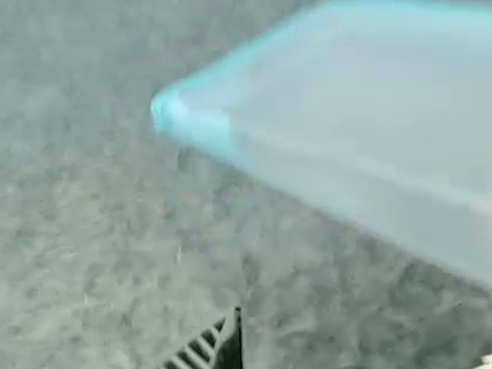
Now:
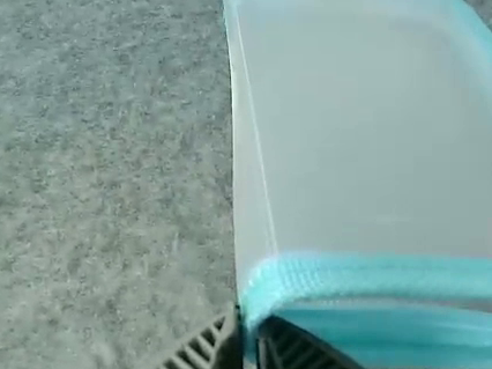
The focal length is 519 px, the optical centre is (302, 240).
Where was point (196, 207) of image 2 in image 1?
[196, 220]
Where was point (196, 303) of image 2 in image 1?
[203, 308]
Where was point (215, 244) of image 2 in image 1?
[216, 252]
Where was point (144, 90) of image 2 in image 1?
[141, 115]
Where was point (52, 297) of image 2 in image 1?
[72, 316]
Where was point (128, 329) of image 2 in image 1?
[144, 338]
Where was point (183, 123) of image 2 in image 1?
[178, 142]
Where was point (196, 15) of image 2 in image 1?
[183, 39]
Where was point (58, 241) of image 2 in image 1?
[74, 264]
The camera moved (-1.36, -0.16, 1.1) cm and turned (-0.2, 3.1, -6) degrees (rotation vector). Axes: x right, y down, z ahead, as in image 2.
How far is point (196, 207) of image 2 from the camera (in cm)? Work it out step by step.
In image 1: (196, 220)
Lens distortion: small
Corrected for the turn = (196, 220) rotated by (0.2, -3.1, 6) degrees = (169, 205)
Shift in x = 169 - 196 = -27 px
Pixels from centre = 169 - 302 = -133 px
Depth = (focal length × move right - pixels from centre × move ahead) / shift = (519 × (-1.36) - (-133) × 1.1) / (-27) = (-705.84 - (-146.3)) / (-27) = -559.54 / (-27) = 20.7 cm
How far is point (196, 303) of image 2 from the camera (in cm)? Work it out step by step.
In image 1: (203, 308)
Lens distortion: small
Corrected for the turn = (203, 308) rotated by (0.2, -3.1, 6) degrees = (167, 295)
Shift in x = 167 - 196 = -29 px
Pixels from centre = 167 - 302 = -135 px
Depth = (focal length × move right - pixels from centre × move ahead) / shift = (519 × (-1.36) - (-135) × 1.1) / (-29) = (-705.84 - (-148.5)) / (-29) = -557.34 / (-29) = 19.2 cm
